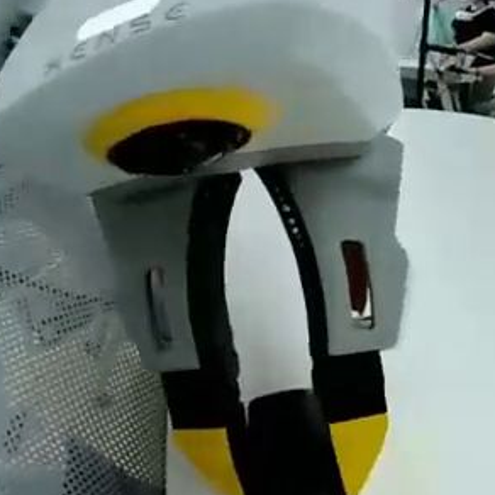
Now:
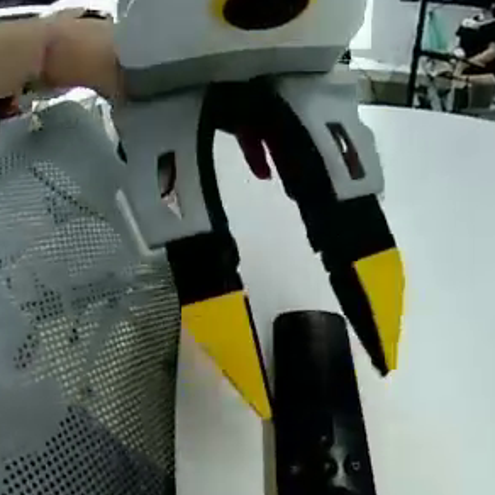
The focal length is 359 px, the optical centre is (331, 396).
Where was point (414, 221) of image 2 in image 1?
[420, 250]
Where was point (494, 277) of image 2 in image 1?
out of view
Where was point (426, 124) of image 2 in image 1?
[438, 125]
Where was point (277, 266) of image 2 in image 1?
[269, 315]
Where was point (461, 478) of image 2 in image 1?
out of view
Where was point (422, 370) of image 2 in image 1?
[422, 441]
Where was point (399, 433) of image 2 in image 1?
out of view
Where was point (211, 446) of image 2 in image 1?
out of view
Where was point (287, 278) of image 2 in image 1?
[280, 330]
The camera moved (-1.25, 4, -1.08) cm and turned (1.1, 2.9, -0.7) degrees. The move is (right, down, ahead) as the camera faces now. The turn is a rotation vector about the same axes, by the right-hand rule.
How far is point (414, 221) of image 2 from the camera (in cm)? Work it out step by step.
In image 1: (420, 250)
Lens distortion: too large to triangulate
Depth by eye ~ 26.4 cm
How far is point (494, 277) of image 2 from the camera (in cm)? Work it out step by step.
In image 1: out of view, so can't triangulate
Depth by eye ~ 22.9 cm
